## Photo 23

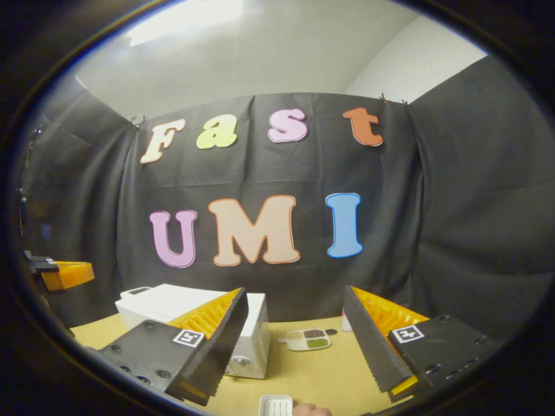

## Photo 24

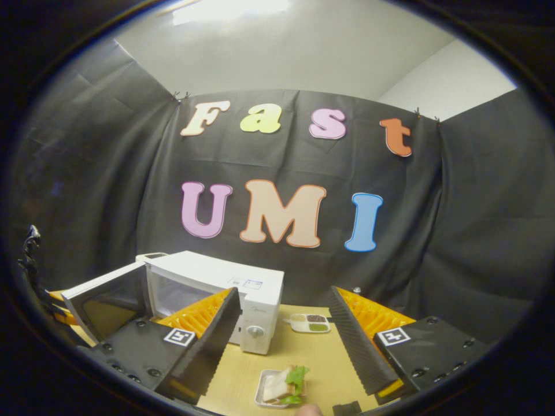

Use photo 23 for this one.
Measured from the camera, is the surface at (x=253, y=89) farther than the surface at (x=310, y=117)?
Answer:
Yes
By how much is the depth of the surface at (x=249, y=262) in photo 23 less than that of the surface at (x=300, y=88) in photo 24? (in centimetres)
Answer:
111.7 cm
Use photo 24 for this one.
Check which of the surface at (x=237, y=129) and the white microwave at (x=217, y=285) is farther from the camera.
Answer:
The surface at (x=237, y=129)
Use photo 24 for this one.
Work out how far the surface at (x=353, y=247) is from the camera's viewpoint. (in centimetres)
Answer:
Approx. 79.6 cm
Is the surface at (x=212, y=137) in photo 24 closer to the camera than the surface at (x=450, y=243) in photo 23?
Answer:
No
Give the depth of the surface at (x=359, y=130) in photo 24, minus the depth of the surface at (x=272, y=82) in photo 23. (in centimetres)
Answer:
-83.0 cm
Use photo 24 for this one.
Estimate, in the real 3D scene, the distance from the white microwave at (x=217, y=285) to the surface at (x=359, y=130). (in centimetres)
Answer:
Approx. 104.4 cm
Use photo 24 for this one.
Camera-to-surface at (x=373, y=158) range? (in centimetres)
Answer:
Approx. 84.3 cm
